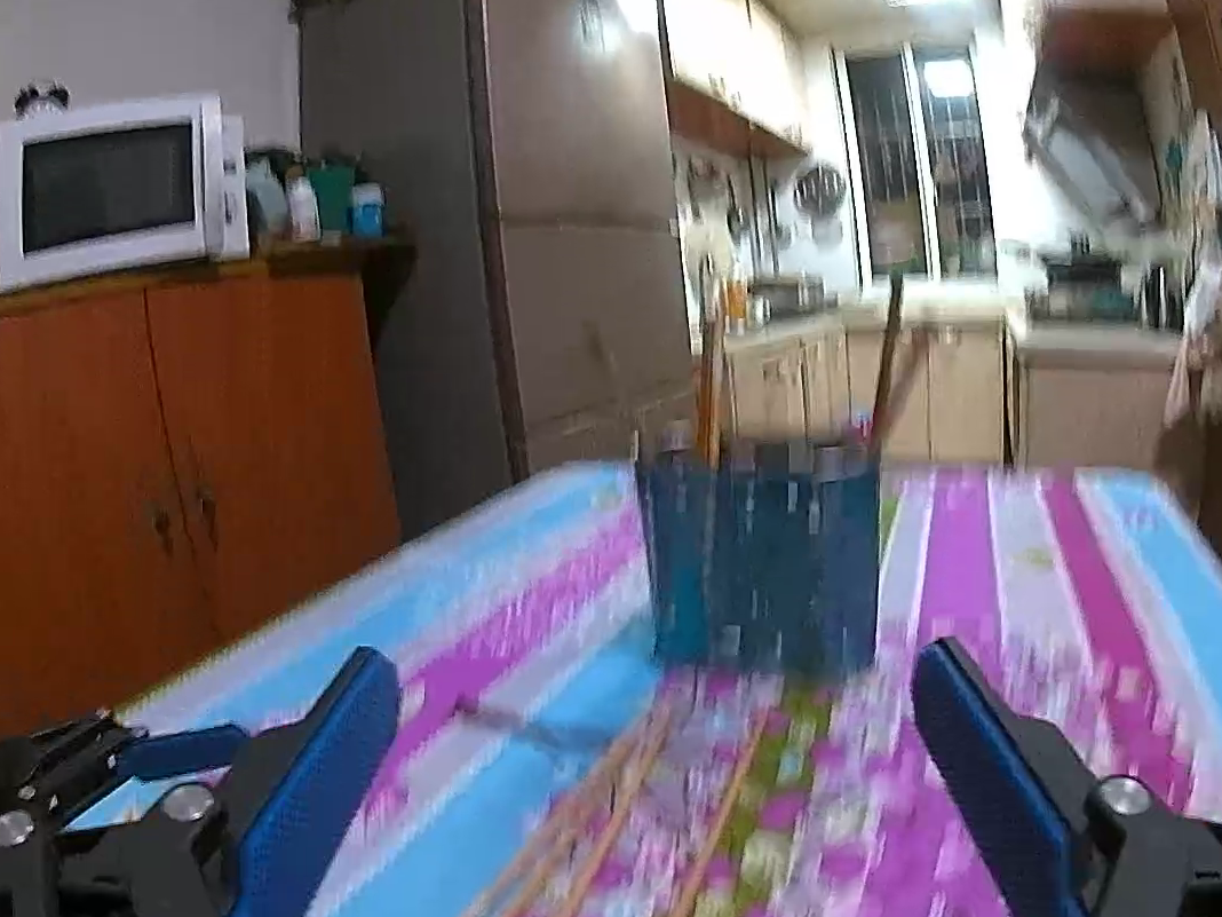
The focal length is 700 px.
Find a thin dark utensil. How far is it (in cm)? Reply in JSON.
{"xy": [529, 726], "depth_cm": 39.0}
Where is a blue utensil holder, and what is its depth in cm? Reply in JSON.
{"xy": [763, 566], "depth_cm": 38.9}
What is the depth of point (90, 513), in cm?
69.2
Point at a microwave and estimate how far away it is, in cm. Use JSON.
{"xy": [111, 194], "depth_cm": 67.5}
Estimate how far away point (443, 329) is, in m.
1.15
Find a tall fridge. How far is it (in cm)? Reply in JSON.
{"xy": [540, 194], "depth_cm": 109.7}
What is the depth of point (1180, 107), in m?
1.32
